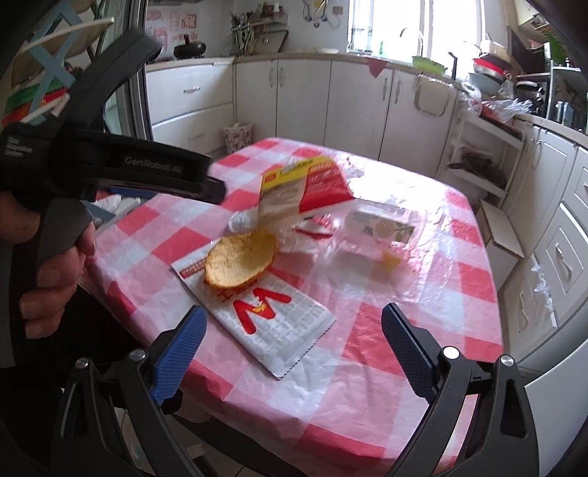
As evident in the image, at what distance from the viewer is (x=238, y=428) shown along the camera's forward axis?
0.122 meters

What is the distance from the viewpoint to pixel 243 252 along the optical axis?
218 millimetres

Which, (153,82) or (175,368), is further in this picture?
(153,82)

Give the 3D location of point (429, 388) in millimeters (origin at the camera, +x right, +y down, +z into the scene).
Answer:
(49, 51, 59)

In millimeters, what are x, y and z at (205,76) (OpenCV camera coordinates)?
(-586, -1136, 1108)

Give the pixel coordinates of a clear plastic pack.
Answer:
(382, 228)

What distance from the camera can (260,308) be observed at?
0.596ft

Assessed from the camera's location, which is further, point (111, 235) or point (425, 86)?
point (425, 86)

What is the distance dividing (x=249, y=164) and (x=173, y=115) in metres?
1.132

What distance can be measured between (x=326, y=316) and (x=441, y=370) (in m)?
0.122

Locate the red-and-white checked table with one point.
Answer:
[423,323]

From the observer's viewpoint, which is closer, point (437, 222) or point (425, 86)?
point (437, 222)

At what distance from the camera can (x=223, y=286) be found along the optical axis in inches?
6.97

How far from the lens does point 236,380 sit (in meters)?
0.132

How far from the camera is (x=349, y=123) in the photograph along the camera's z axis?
3.954 ft

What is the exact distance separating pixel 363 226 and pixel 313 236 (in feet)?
0.189

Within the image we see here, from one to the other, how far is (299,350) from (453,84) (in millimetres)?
1313

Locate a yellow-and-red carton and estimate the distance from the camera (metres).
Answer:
(301,187), 0.239 metres

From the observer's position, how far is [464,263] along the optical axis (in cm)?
23.1

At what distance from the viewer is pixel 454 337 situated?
15.6 centimetres
